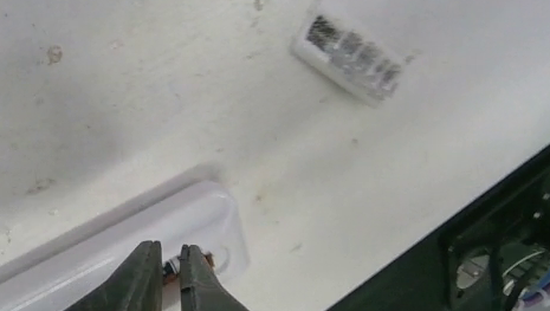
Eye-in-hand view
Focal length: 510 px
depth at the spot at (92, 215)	18.1cm.
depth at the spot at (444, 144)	29.4cm.
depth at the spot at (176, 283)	19.5cm.
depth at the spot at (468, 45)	27.4cm.
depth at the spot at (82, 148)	16.9cm.
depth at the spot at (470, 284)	36.3cm.
